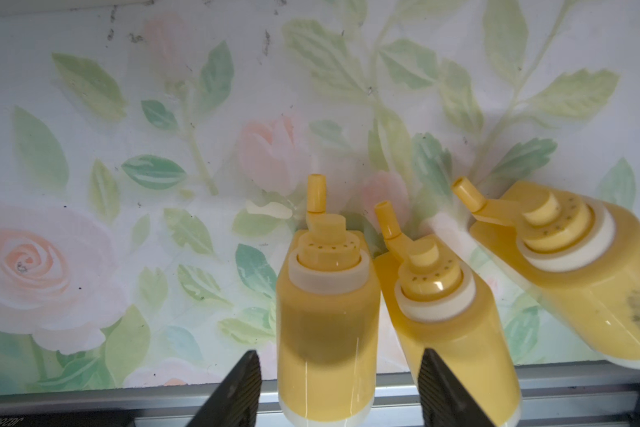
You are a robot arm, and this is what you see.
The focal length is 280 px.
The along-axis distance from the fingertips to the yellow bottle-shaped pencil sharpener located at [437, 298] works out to 0.025 m.
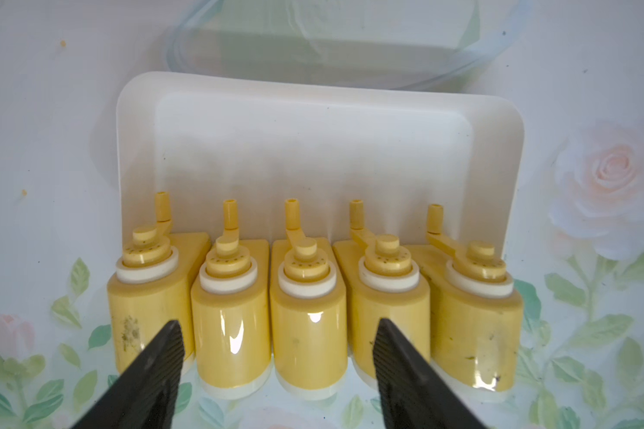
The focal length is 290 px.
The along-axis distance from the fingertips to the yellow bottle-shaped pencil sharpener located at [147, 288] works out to 0.054 m.
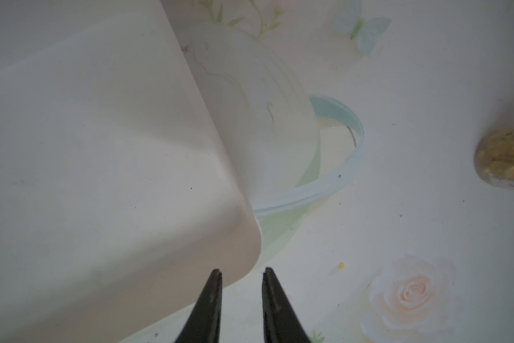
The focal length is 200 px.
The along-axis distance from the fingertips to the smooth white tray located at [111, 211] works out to 0.056 m.
